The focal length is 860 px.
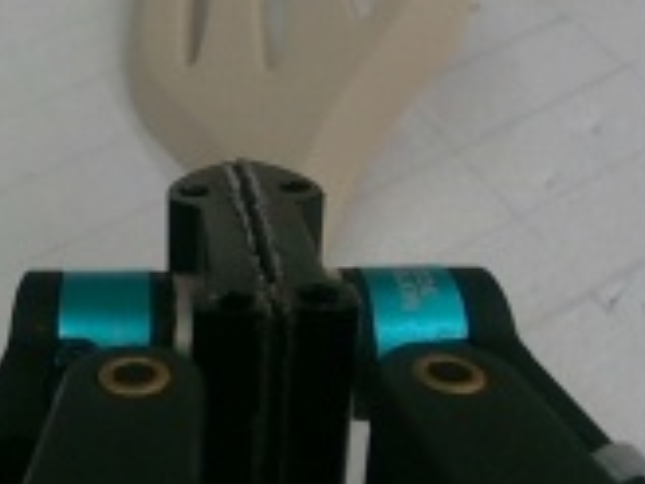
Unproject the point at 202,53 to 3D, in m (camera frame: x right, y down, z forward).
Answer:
(-0.026, -0.041, 0.182)

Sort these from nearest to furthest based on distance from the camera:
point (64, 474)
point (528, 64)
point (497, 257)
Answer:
point (64, 474) → point (497, 257) → point (528, 64)

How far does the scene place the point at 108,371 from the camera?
0.228 ft

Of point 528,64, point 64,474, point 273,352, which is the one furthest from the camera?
point 528,64

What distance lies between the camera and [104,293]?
0.083m

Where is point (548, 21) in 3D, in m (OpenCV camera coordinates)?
(0.052, -0.052, 0.214)

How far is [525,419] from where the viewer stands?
0.069m

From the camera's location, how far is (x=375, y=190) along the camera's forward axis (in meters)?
0.181

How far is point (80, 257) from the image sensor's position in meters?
0.166

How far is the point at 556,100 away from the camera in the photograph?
7.84 inches

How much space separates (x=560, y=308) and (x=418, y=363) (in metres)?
0.101

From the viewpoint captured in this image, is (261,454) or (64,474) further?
(261,454)

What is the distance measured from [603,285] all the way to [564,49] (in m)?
0.063

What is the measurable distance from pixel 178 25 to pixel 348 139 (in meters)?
0.050

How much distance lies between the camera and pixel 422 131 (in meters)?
0.191

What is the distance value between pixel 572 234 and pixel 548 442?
0.119 metres

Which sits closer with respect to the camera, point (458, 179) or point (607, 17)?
point (458, 179)

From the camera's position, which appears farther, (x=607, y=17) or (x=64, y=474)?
(x=607, y=17)

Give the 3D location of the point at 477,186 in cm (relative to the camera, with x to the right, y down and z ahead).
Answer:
(3.0, -1.1, 18.4)

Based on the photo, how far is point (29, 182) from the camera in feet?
0.572

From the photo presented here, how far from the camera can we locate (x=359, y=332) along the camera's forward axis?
0.269 ft

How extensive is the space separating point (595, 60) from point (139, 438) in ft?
0.566

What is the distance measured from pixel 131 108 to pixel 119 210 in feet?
0.094
